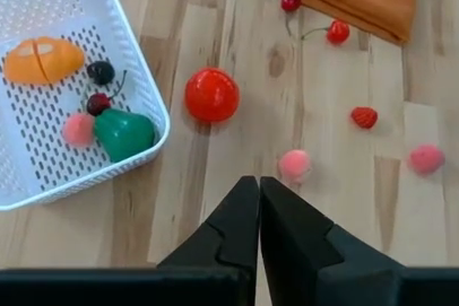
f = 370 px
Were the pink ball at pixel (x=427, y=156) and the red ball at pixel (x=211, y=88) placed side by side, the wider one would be the red ball.
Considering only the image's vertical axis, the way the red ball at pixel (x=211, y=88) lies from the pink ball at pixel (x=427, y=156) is up.
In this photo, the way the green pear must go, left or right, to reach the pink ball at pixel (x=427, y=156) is right.
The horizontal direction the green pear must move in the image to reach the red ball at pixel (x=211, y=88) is right.
